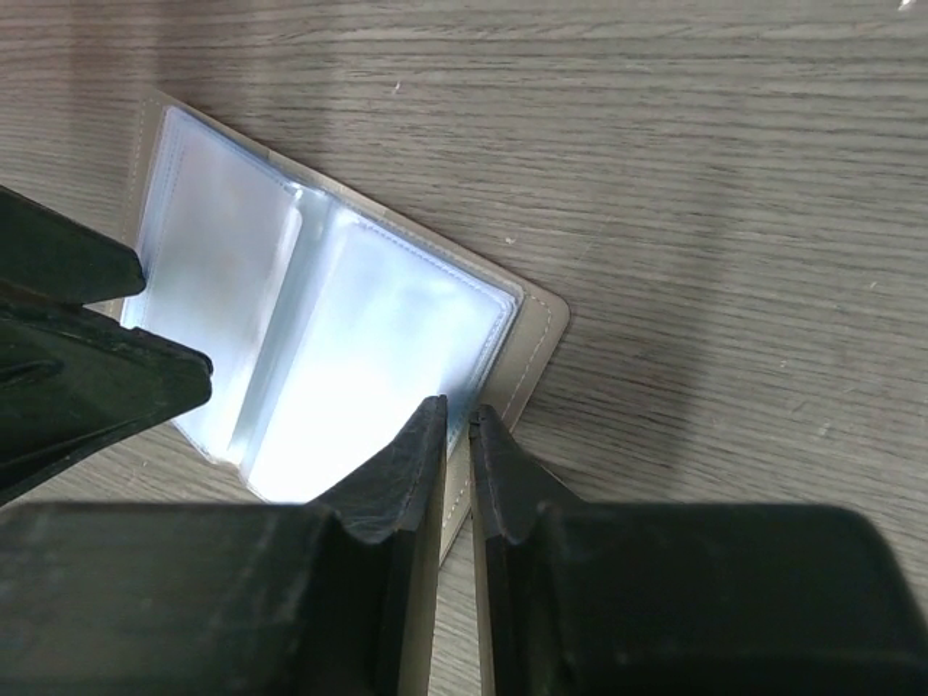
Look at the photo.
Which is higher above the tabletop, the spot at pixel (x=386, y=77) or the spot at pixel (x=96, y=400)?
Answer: The spot at pixel (x=96, y=400)
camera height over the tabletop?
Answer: 13.8 centimetres
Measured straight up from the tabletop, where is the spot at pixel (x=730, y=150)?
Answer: 0.0 centimetres
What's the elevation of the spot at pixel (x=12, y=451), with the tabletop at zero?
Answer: 7.5 centimetres
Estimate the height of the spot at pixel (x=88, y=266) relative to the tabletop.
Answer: 2.5 centimetres
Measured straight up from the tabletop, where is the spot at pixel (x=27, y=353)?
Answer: 7.5 centimetres
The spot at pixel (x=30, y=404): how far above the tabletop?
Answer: 7.3 centimetres
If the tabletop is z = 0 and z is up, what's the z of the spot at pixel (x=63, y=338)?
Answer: 6.9 centimetres
